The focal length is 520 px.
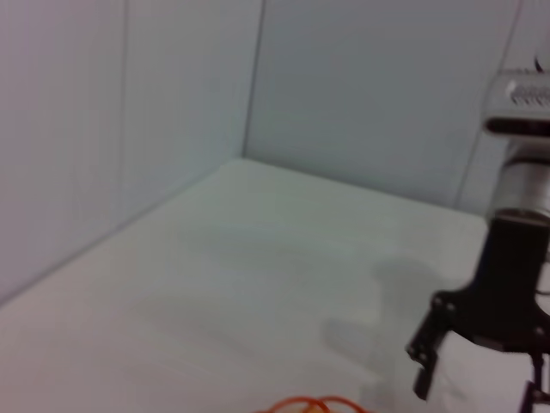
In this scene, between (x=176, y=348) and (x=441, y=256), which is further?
(x=441, y=256)

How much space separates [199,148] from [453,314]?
0.50m

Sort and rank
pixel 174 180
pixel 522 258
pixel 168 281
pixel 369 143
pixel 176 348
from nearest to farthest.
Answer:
1. pixel 522 258
2. pixel 176 348
3. pixel 168 281
4. pixel 174 180
5. pixel 369 143

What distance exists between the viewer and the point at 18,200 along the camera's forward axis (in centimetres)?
47.1

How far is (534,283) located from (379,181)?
1.775 ft

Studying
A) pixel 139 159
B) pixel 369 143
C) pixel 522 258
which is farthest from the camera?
pixel 369 143

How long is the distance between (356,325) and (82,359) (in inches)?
10.46

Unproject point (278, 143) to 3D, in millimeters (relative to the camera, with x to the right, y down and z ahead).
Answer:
(16, -119, 950)

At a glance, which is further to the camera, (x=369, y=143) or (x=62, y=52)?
(x=369, y=143)

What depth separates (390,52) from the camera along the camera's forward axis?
2.747 feet

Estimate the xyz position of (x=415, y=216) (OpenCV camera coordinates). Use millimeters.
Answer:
(232, 12, 834)

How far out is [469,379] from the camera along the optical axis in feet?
1.61

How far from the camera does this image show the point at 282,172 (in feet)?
3.02

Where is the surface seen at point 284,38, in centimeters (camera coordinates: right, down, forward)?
(2.5, -28.6, 88.1)

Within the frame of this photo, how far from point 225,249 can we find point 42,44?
30.6 cm

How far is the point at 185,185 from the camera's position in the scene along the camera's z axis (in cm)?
78.7

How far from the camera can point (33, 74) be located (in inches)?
17.48

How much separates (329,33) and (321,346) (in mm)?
549

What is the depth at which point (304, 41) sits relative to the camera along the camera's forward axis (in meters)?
0.87

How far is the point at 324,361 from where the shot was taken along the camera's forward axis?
483 millimetres

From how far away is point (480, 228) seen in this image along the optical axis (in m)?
0.83

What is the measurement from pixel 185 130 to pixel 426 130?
0.40 meters

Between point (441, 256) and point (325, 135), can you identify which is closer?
point (441, 256)
